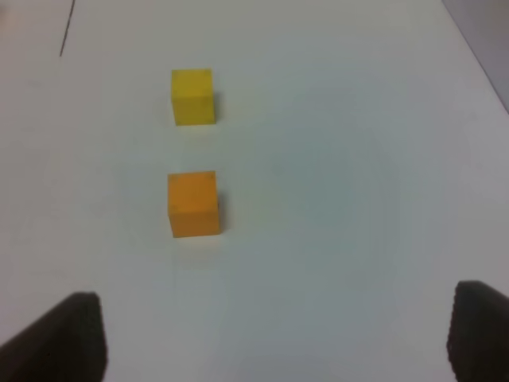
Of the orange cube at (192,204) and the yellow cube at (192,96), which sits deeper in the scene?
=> The more distant is the yellow cube.
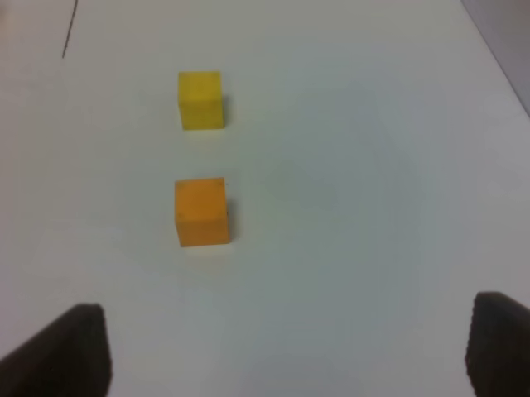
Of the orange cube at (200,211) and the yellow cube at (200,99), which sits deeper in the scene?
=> The more distant is the yellow cube.
